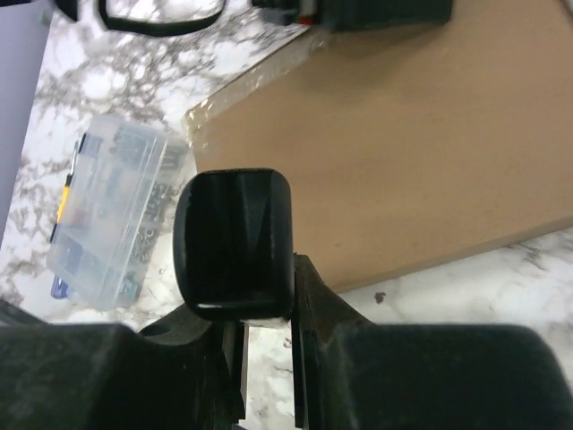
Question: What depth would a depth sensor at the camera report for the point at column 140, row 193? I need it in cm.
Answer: It's 37.3 centimetres away.

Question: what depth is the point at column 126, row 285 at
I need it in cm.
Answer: About 38.6 centimetres.

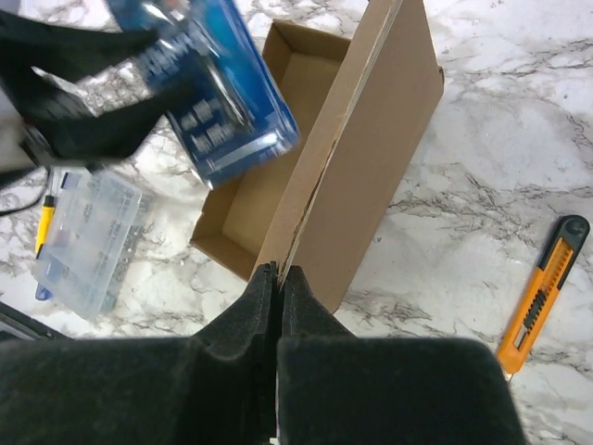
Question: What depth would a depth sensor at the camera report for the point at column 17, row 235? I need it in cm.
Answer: It's 63.7 centimetres away.

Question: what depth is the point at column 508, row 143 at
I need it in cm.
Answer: About 36.2 centimetres.

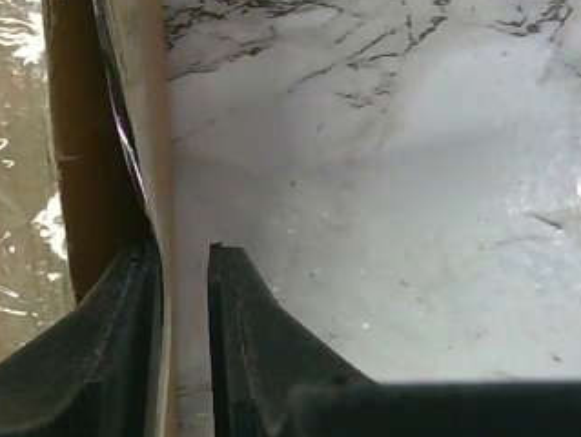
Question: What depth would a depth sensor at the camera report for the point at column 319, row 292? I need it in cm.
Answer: It's 20.3 centimetres away.

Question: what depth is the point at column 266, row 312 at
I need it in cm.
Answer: About 11.1 centimetres.

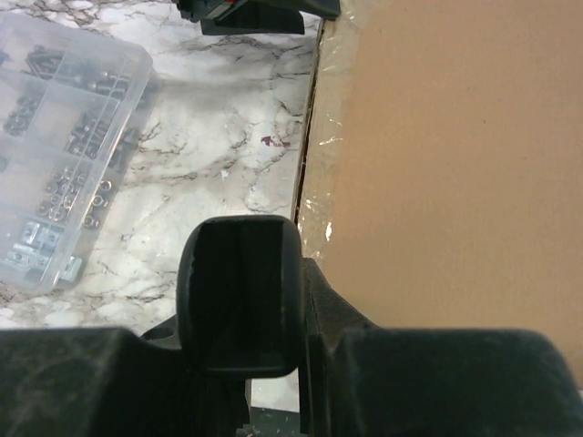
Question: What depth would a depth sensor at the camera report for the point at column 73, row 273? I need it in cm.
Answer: It's 28.5 centimetres away.

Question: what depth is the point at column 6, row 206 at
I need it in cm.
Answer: About 29.7 centimetres.

